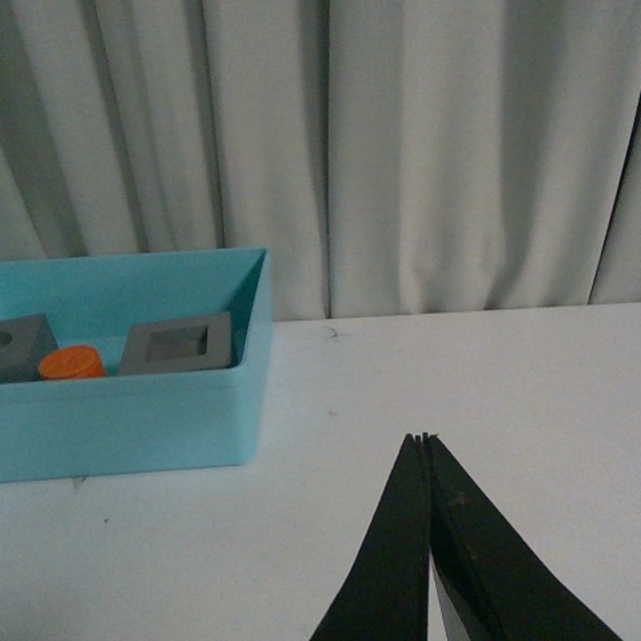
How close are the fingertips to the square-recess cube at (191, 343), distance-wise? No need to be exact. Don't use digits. forty centimetres
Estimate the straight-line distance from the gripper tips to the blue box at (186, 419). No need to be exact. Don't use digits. thirty-four centimetres
